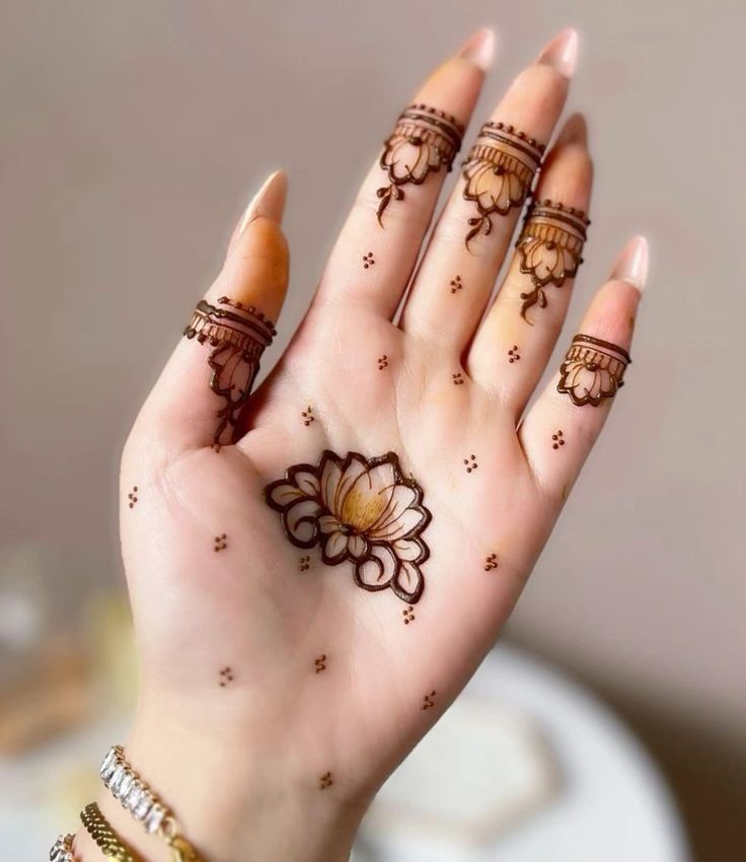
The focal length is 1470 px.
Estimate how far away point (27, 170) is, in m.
0.503
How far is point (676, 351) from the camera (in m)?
0.510
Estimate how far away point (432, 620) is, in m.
0.373
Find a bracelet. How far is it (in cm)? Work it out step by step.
Position in the image: (144, 804)
Edges: (104, 758), (193, 861)
Apparent size = √((193 - 104)² + (861 - 758)²) = 136 px
True size ≈ 3.3 cm
Distance = focal length · true size / apparent size = 1470 · 3.3 / 136 = 35.7 cm
